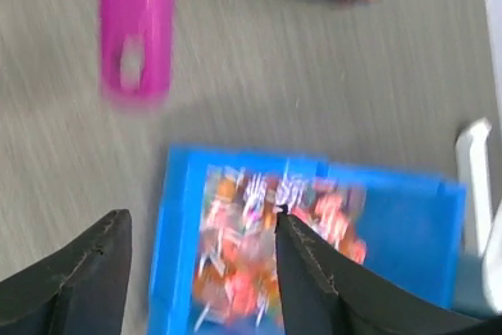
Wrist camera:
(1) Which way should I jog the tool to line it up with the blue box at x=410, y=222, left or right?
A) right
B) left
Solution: A
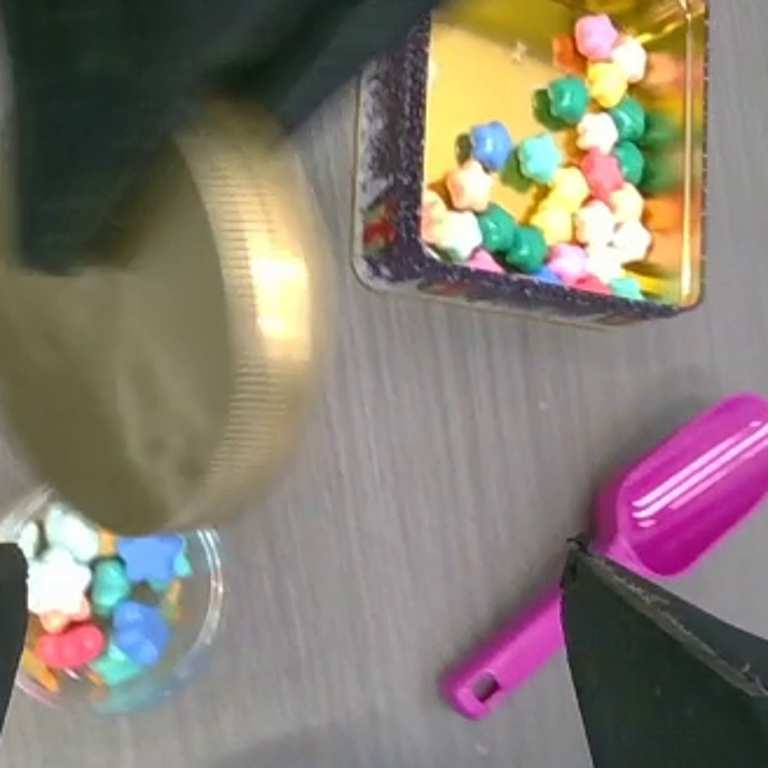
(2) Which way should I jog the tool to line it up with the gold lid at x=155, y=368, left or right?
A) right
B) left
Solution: B
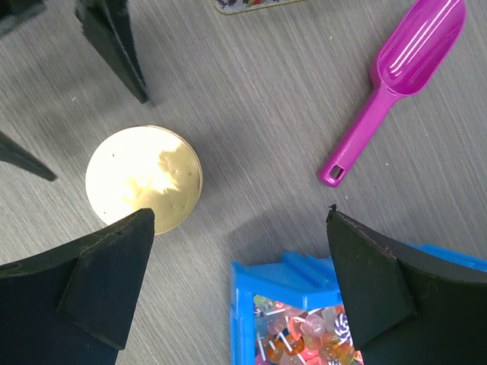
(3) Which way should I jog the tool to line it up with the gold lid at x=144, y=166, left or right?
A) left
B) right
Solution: A
